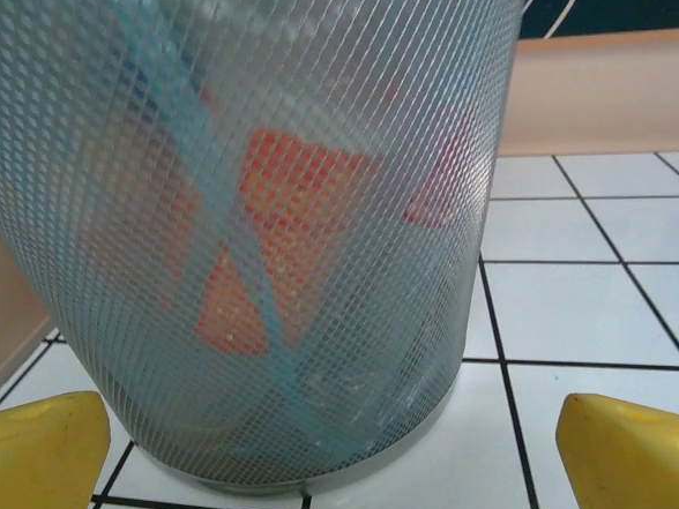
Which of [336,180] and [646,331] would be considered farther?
[646,331]

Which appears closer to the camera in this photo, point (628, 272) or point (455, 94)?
point (455, 94)

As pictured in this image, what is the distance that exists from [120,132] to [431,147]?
0.282ft

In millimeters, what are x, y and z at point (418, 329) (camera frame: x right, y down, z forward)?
(32, 30, 185)

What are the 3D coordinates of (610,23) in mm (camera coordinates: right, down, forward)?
(270, -231, 457)

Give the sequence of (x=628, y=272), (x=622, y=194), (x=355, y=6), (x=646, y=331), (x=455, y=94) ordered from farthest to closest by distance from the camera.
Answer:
(x=622, y=194) > (x=628, y=272) > (x=646, y=331) > (x=455, y=94) > (x=355, y=6)

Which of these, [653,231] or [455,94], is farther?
[653,231]

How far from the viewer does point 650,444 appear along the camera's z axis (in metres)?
0.07

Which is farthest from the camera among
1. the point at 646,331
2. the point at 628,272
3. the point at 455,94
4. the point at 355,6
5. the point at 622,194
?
the point at 622,194

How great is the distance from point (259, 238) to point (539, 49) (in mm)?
464

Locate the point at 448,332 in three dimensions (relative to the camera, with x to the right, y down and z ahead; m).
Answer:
(0.048, 0.034, 0.202)

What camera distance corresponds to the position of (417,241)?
15.7 cm

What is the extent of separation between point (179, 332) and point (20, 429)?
0.08 metres

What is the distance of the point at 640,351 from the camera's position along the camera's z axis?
266 millimetres

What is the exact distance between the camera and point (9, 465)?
66mm

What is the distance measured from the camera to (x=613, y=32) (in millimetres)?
461

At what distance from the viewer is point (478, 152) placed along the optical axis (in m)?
0.16

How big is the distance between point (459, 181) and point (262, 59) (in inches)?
3.05

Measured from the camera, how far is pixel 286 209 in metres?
0.13

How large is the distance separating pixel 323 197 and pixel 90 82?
66 millimetres

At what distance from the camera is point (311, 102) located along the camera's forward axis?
4.60 inches

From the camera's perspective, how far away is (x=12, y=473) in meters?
0.07

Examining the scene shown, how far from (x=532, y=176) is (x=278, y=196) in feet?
1.31
